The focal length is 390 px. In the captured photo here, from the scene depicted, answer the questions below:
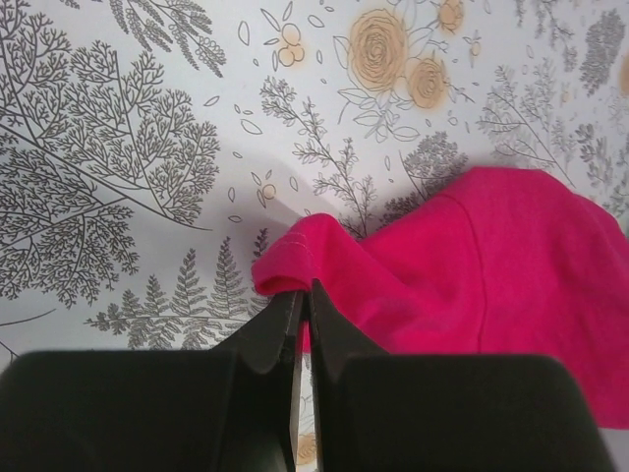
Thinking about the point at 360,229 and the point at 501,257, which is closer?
the point at 360,229

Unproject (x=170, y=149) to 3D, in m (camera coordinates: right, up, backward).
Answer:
(-0.057, 0.038, -0.161)

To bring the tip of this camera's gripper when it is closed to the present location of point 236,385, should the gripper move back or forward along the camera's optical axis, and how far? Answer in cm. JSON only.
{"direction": "back", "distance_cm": 11.4}

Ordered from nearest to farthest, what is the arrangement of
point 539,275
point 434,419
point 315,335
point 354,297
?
1. point 434,419
2. point 315,335
3. point 354,297
4. point 539,275

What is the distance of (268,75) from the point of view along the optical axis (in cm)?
17.3

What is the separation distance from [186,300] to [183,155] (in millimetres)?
69

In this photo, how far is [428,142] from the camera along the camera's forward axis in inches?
9.28

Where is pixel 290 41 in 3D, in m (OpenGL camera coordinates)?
(-0.007, 0.089, -0.173)

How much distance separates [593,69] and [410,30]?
7.97 inches

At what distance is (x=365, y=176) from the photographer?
21.9cm

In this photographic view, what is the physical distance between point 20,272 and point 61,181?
0.127 ft

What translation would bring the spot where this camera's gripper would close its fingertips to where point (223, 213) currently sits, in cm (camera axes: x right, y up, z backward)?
(-3.8, 3.0, -3.2)

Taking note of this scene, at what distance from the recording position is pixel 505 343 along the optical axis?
29.3cm

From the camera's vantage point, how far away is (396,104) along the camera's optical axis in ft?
0.704

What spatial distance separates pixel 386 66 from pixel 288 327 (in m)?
0.165

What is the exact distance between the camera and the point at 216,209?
0.179 metres

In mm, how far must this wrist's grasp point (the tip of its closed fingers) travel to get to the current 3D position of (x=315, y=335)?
61

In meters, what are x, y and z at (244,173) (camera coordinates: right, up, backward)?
(-0.029, 0.031, -0.181)

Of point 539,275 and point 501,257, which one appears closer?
point 501,257

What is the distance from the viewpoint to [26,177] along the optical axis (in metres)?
0.138

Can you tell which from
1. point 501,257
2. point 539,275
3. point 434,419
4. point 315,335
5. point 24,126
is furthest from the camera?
point 539,275

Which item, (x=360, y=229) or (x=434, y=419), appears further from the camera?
(x=360, y=229)

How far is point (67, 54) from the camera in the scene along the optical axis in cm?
13.4

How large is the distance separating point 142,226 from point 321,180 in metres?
0.092

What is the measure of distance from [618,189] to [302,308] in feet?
1.430

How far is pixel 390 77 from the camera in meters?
0.207

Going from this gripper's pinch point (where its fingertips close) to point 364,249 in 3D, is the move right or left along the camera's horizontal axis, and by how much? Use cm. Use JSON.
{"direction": "right", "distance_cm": 3.3}
